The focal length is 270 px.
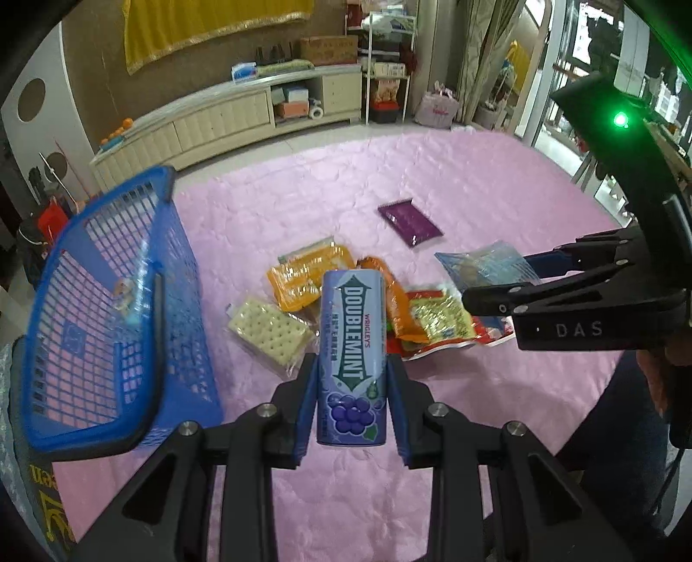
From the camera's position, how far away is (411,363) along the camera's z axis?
22.1cm

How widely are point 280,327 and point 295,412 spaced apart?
0.486 feet

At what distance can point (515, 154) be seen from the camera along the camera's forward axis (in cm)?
48.5

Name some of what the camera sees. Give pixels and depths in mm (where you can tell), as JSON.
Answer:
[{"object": "tall purple Doublemint gum tin", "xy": [352, 353], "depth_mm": 106}, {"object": "blue plastic basket", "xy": [91, 328]}]

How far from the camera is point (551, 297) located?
0.300ft

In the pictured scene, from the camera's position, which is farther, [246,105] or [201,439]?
[246,105]

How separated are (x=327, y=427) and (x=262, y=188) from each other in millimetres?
361

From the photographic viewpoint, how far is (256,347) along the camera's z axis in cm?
21.5

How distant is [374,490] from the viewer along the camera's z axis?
0.527ft

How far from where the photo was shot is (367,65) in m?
1.177

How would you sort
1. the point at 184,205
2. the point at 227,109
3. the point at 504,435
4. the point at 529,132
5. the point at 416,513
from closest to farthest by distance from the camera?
the point at 504,435 < the point at 416,513 < the point at 184,205 < the point at 227,109 < the point at 529,132

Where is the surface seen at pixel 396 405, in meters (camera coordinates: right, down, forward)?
(0.016, 0.041, 0.087)

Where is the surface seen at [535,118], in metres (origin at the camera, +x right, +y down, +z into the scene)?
(1.298, -1.202, 1.218)

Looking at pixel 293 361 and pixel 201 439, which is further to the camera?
pixel 293 361

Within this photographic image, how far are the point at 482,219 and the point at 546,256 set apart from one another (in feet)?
0.675

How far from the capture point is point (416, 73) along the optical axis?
1.280 m

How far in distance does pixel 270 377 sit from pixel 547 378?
270 mm

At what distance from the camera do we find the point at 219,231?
1.024ft
